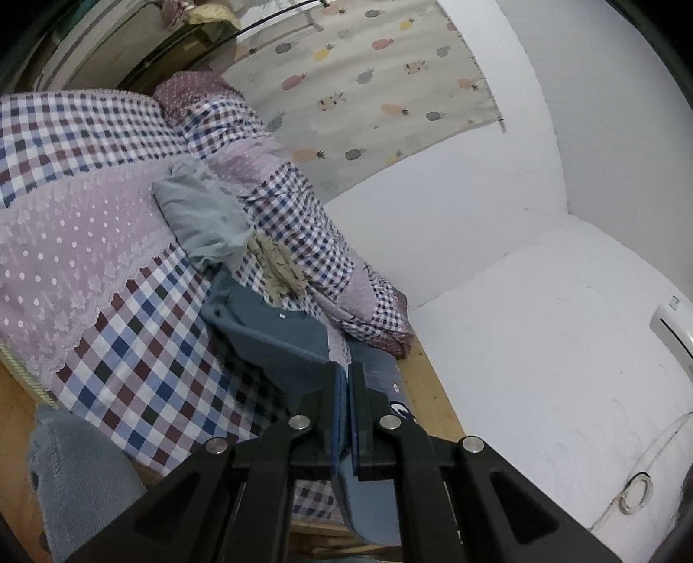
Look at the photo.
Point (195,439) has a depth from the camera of 1 ft.
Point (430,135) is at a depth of 5 ft.
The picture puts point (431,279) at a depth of 6 ft.
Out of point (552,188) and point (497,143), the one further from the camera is point (552,188).
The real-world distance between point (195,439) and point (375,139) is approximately 5 ft.
